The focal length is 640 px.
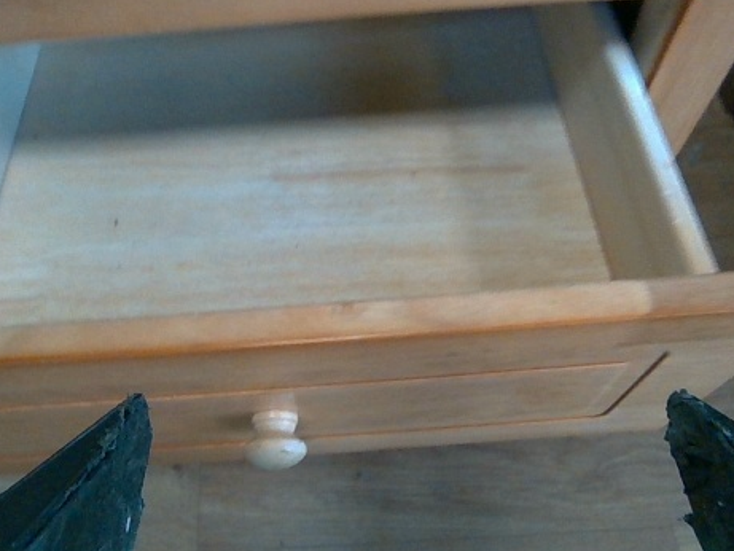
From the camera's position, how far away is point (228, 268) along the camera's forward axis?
0.334 meters

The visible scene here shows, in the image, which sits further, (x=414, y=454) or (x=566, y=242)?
(x=414, y=454)

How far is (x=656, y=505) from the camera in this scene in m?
0.546

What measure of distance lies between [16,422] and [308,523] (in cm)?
34.3

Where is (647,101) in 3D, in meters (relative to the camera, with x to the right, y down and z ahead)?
(0.126, -0.079, 0.287)

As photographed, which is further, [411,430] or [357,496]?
[357,496]

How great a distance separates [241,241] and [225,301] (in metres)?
0.037

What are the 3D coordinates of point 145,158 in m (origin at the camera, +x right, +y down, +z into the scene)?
(-0.130, -0.069, 0.368)

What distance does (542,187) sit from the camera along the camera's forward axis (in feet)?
1.167

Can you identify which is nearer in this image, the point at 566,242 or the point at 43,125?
the point at 566,242

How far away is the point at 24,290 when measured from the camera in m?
0.326

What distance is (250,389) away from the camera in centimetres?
23.2

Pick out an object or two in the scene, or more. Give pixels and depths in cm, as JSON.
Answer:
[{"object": "open drawer", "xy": [314, 327], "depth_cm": 20.1}]

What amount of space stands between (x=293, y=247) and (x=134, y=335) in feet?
0.484

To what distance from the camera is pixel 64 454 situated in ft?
0.266

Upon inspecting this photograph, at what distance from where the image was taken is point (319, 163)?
0.367 meters

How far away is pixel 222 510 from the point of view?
0.545 m

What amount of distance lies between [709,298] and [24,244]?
0.326m
